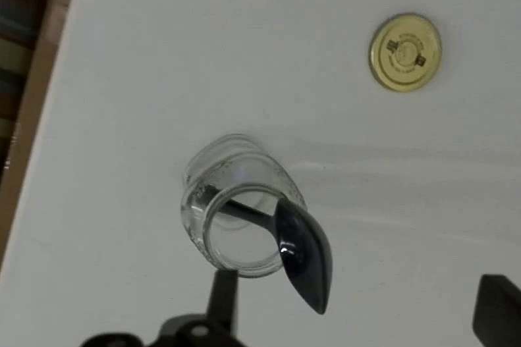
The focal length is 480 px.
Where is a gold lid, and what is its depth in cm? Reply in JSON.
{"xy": [406, 51], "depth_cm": 44.2}
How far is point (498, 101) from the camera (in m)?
0.478
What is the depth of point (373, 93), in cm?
45.7
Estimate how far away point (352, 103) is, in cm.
45.7
